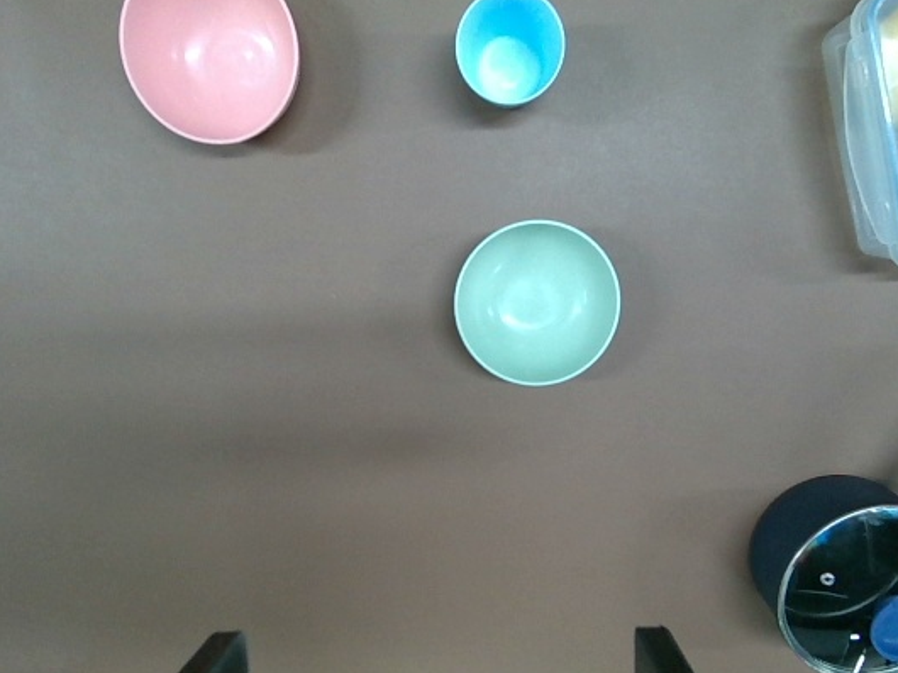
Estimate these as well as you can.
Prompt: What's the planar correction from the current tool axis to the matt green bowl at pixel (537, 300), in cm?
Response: right: 5.9 / up: 9.6

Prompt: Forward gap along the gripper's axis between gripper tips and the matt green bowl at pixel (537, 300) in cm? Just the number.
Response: 42.6

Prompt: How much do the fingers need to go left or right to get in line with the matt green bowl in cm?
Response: right: 5.9

